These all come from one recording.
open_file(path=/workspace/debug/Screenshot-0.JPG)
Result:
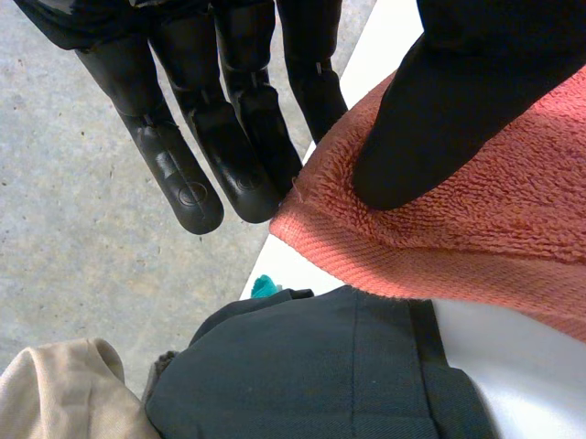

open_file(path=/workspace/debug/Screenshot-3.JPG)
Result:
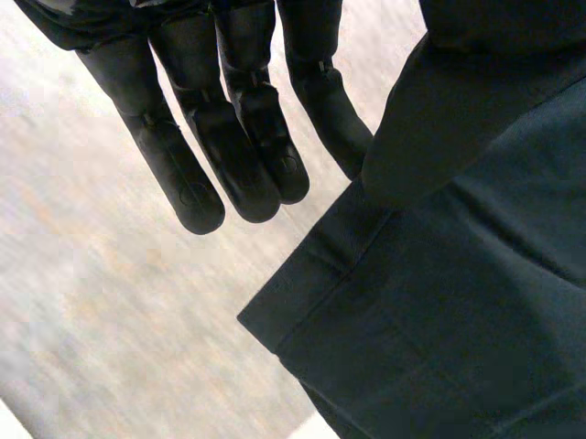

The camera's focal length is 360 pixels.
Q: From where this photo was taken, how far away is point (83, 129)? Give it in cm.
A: ~63 centimeters
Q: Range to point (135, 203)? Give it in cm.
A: ~64 centimeters
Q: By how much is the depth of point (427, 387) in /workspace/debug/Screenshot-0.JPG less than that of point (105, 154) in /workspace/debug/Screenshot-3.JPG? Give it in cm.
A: 48 centimeters
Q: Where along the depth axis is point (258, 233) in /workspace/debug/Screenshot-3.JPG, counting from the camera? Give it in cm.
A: ~68 centimeters
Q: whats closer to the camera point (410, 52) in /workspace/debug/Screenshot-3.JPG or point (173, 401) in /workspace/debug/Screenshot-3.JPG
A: Point (173, 401) in /workspace/debug/Screenshot-3.JPG
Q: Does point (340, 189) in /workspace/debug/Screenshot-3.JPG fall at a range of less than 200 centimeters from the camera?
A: Yes
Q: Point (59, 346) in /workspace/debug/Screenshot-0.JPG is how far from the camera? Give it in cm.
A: ~21 centimeters
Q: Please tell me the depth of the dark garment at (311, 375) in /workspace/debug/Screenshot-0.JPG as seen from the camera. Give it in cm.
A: ~17 centimeters
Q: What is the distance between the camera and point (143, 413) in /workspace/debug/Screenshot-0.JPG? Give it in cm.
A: ~20 centimeters
